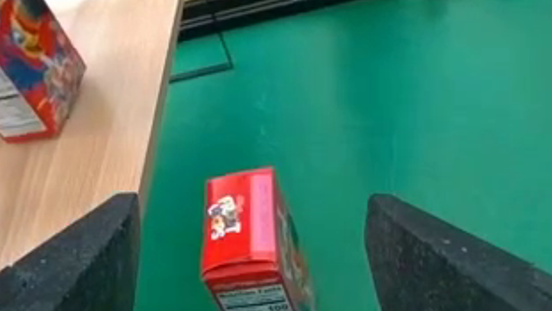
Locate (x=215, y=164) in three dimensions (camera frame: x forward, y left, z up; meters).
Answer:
(0.534, 0.057, -0.008)

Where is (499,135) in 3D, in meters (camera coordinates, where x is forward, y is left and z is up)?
(0.484, -0.176, 0.017)

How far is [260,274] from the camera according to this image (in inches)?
11.86

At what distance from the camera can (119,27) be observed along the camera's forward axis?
45.9 cm

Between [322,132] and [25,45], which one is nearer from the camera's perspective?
[25,45]

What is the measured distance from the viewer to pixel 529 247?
0.412 metres

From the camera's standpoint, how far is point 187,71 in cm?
64.8

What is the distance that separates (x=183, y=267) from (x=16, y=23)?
8.90 inches

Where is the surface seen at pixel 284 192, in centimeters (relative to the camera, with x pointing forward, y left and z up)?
(49.0, -0.6, -3.0)

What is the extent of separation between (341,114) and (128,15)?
0.698ft

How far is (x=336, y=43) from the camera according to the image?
2.025ft

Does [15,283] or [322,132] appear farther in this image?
[322,132]

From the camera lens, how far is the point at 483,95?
518 mm

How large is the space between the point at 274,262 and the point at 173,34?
0.214 metres

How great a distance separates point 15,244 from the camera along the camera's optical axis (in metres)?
0.313

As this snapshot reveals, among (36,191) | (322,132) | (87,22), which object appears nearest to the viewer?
(36,191)

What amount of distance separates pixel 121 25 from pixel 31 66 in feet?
0.382

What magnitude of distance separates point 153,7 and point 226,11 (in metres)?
0.238

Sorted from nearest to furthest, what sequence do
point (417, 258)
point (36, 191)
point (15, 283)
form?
point (15, 283) < point (417, 258) < point (36, 191)

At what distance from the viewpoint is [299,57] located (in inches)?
24.21

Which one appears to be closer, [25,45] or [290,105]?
[25,45]

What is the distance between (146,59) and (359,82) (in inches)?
9.04

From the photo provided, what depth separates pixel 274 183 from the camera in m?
0.338
